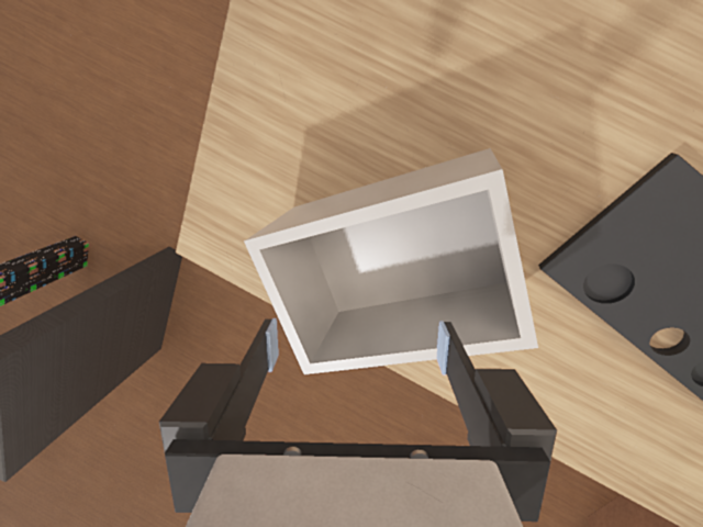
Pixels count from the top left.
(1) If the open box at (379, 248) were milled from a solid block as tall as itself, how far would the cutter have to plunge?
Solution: 8cm.
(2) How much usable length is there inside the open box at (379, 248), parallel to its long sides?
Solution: 15cm.
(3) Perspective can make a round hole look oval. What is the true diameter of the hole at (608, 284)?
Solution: 3cm.
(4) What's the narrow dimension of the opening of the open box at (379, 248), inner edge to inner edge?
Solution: 10cm.
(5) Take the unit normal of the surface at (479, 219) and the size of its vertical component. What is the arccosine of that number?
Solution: 0 degrees.
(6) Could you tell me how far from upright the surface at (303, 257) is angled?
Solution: 0 degrees.
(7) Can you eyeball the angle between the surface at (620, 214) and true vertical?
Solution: 90 degrees.
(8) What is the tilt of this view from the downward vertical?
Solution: 28 degrees.
